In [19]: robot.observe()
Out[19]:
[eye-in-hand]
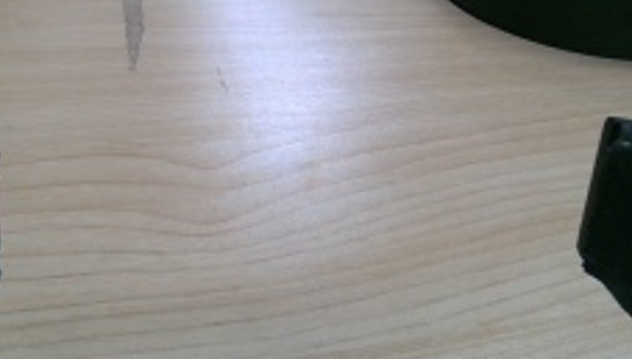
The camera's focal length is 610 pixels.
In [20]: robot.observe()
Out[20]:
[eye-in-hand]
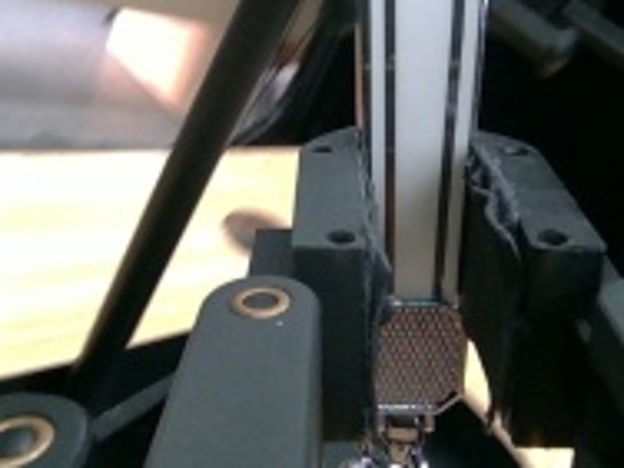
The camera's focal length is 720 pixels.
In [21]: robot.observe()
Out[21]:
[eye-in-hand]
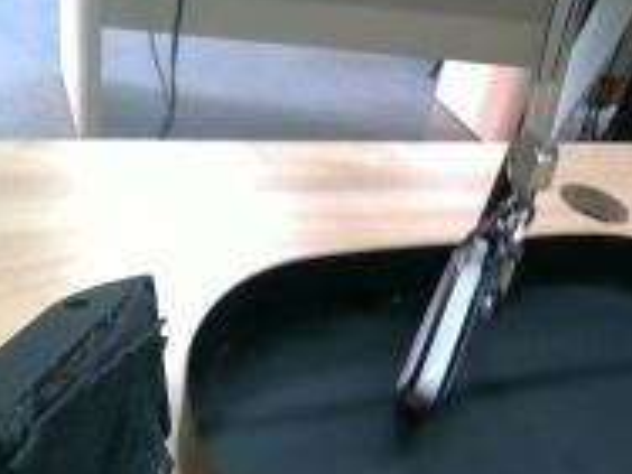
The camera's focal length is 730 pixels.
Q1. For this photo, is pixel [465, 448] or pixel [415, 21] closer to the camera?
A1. pixel [465, 448]

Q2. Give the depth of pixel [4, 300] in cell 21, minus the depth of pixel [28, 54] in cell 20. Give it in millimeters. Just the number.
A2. -1699

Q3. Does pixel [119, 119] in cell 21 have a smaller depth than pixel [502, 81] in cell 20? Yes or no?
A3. no

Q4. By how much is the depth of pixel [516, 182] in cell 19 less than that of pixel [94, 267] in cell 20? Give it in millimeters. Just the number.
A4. 108

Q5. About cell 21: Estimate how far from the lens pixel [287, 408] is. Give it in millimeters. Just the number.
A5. 267

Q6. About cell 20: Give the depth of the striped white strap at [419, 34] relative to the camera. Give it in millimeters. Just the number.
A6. 83

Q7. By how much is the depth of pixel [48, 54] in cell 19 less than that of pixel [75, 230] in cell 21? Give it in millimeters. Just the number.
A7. 103

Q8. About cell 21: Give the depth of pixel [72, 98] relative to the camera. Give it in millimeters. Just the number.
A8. 1844

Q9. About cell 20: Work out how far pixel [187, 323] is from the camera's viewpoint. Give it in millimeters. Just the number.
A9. 316

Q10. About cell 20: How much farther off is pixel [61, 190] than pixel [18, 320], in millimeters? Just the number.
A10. 80

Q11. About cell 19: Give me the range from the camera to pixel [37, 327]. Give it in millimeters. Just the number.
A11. 143

